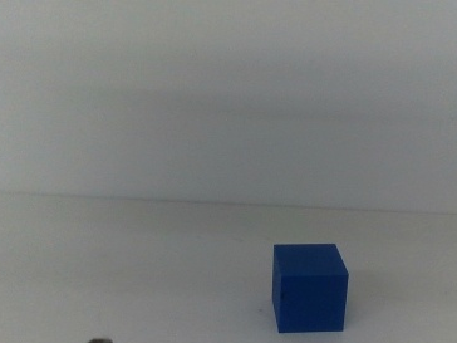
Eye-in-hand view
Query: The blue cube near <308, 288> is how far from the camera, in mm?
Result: 415
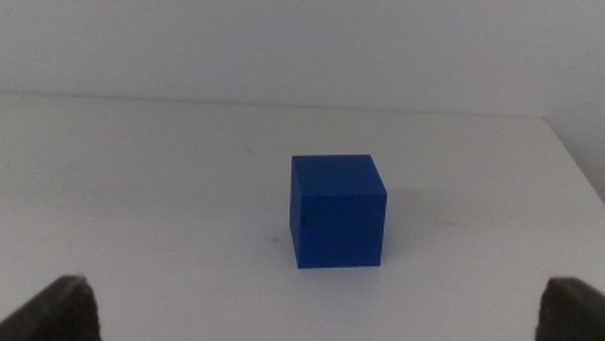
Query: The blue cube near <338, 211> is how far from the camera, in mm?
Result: 413
